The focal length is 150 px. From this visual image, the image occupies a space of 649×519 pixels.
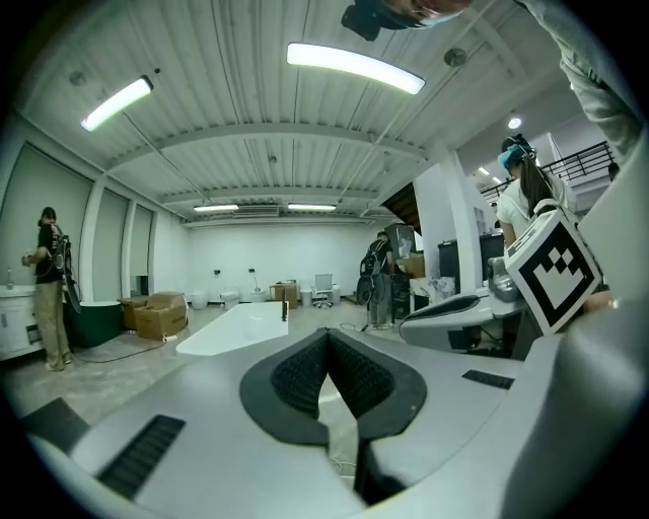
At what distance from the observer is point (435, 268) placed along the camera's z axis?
2598mm

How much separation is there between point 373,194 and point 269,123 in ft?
9.72

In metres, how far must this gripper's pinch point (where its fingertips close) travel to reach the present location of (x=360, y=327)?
2.67

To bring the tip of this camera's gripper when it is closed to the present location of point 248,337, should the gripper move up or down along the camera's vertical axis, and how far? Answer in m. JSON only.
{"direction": "down", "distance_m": 1.055}

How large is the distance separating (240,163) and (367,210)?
351.1cm

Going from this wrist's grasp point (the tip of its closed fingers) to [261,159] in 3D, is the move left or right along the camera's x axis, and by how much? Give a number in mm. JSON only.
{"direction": "left", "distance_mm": 1139}

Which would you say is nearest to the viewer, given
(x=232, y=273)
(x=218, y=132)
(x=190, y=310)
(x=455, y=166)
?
(x=218, y=132)

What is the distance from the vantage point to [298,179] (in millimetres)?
3108

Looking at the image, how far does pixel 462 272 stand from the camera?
1.80m

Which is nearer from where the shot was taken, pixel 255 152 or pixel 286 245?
pixel 255 152

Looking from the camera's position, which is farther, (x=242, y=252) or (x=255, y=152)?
(x=242, y=252)

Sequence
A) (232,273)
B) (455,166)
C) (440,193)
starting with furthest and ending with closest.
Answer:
(232,273)
(440,193)
(455,166)

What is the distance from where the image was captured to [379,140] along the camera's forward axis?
180.0 centimetres

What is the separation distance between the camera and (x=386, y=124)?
167.3 cm

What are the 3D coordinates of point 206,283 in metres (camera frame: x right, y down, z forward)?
(-3.795, 0.893, 4.120)

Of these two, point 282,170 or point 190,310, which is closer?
point 282,170

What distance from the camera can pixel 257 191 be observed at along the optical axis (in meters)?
3.19

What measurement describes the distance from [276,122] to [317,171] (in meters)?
1.37

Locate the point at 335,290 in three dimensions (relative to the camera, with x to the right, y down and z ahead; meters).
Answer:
(0.257, 1.020, 4.376)

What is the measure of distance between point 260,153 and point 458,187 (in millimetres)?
3107

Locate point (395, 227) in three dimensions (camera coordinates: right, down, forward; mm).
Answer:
(1742, -693, 3627)

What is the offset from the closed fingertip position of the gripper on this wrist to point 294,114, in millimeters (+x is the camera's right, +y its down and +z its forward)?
(-402, -1816, 1386)

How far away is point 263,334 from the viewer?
6.099 ft

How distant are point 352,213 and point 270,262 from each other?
314.7 cm

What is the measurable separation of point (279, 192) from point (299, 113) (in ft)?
6.46

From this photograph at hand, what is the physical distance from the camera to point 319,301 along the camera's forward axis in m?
4.21

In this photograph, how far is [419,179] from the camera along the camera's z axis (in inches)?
110.43
